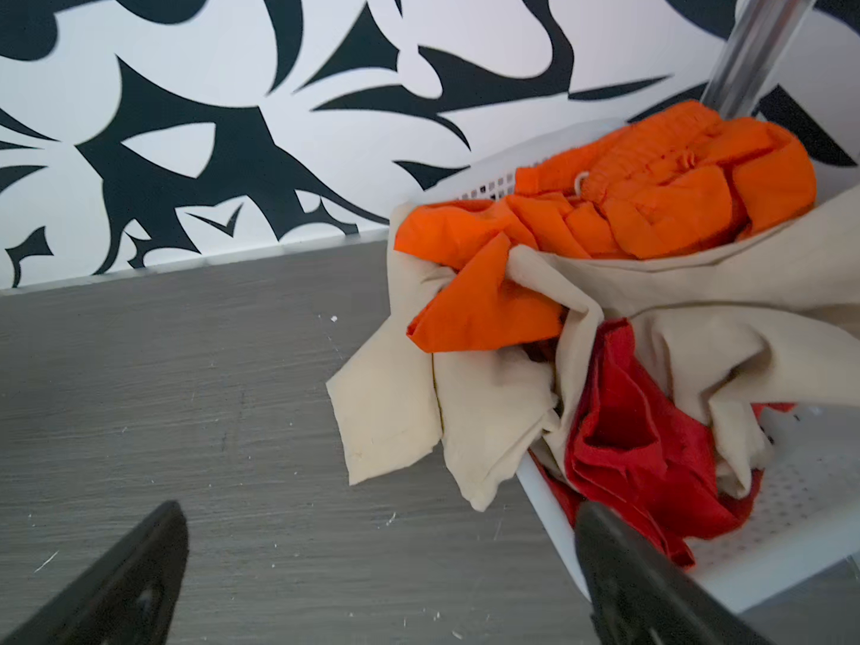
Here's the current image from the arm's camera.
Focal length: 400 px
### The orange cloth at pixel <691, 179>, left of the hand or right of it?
right

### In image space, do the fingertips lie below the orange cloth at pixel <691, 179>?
yes

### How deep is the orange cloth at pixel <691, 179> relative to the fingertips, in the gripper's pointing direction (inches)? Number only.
8.8

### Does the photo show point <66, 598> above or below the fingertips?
below

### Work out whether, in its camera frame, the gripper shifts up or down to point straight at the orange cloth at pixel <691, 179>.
up

